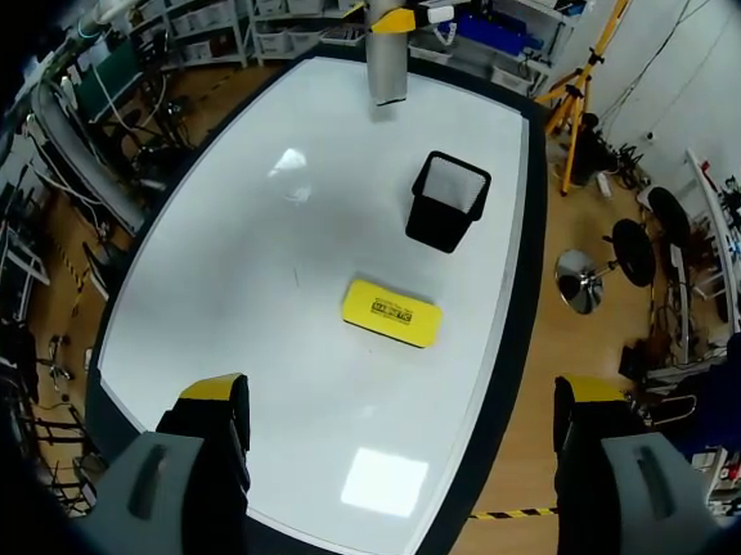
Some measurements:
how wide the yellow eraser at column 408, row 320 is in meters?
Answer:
0.048 m
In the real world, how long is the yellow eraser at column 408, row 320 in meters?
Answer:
0.111 m
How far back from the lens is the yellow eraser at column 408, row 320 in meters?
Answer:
0.298 m
